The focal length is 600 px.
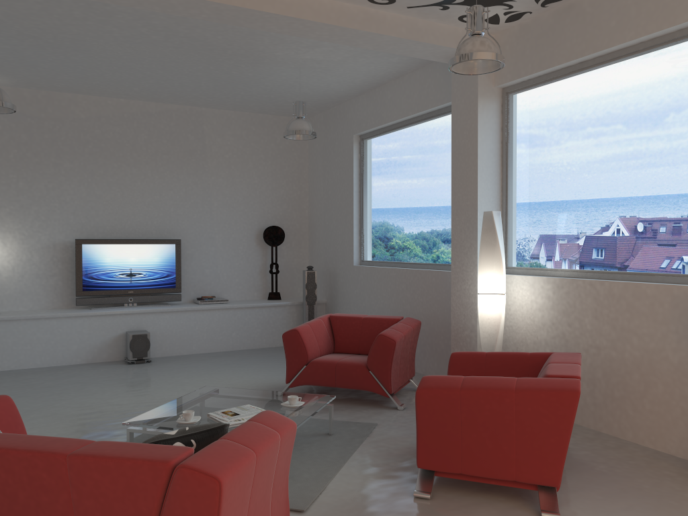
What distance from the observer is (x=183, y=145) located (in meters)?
8.61

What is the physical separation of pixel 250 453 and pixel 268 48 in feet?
15.8

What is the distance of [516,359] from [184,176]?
5.94 meters

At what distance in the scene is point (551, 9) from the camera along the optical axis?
511cm

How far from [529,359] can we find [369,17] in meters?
3.10

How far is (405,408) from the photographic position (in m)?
5.42

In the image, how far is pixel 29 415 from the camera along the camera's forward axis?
5.20m

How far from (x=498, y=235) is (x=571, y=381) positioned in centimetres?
211

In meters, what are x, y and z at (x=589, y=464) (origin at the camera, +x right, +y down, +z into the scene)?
(1.66, 1.39, 4.02)

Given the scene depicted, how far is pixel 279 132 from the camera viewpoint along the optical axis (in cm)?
930

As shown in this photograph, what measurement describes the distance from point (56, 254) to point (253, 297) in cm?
281

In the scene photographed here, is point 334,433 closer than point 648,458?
No

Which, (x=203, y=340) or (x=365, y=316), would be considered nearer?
(x=365, y=316)

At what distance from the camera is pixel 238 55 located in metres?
6.33

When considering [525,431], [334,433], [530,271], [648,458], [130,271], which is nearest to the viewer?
[525,431]

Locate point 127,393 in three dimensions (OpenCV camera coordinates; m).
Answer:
(-2.17, 1.36, 5.98)

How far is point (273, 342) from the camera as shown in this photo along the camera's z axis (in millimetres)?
8673

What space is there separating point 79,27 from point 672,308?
5528 millimetres

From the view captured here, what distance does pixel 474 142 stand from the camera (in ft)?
18.7

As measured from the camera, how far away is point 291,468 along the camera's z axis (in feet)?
12.9

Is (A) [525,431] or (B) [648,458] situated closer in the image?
(A) [525,431]

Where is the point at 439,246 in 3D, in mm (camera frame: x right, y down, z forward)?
(1077, -126, 6749)

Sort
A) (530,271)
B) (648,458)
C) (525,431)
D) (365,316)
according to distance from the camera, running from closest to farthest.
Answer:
(525,431) → (648,458) → (530,271) → (365,316)
